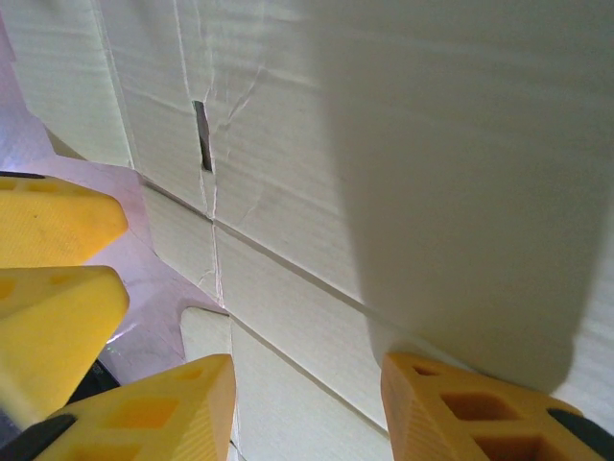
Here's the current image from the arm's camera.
The spot at (158, 394) lies at roughly 2.8 inches from the camera.
Relative to the camera, the spot at (556, 331) sits at a depth of 2.5 inches.
Seen from the camera, the spot at (21, 351) lies at a depth of 3.2 inches.
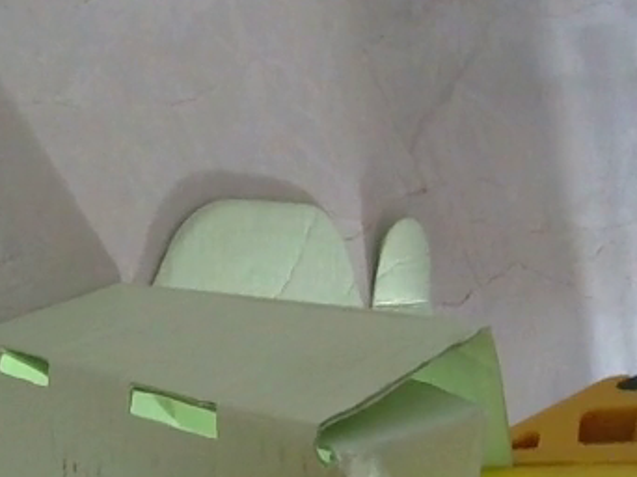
The spot at (23, 313) lies at roughly 6.2 inches from the camera.
Relative to the camera, the spot at (617, 261) sits at a depth of 17.1 inches.
Seen from the camera, the spot at (459, 366) lies at a depth of 4.4 inches.
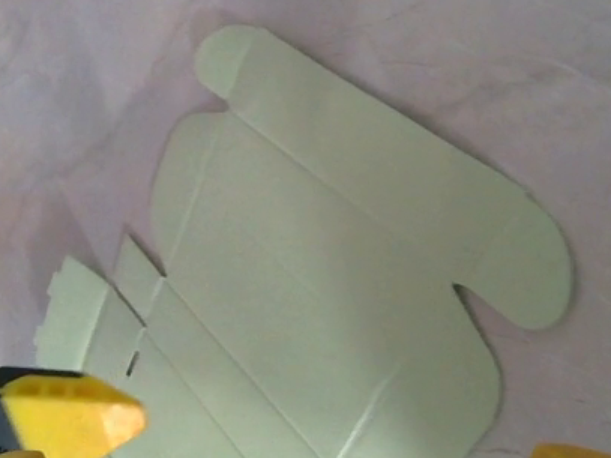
The spot at (404, 219) lies at roughly 8.9 inches from the camera.
Relative to the camera, the spot at (595, 129) sits at a depth of 7.2 inches.
Seen from the camera, the spot at (210, 271) lies at a depth of 11.8 inches.
